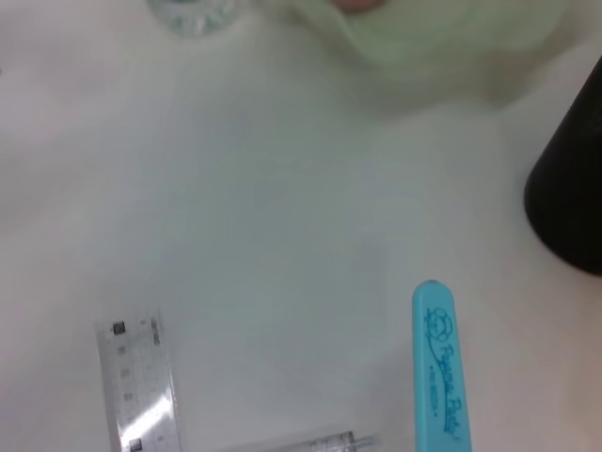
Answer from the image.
A string stretched from pixel 485,265 to pixel 388,175 would measure 3 in.
Looking through the camera, pixel 578,169 is about 10 in away.
From the viewpoint of this photo, pixel 24,106 is 14 in away.
From the lens, pixel 121,61 is about 14 in away.
In camera coordinates, pixel 569,282 has a depth of 11 in.
The picture puts pixel 485,265 at a depth of 11 in.
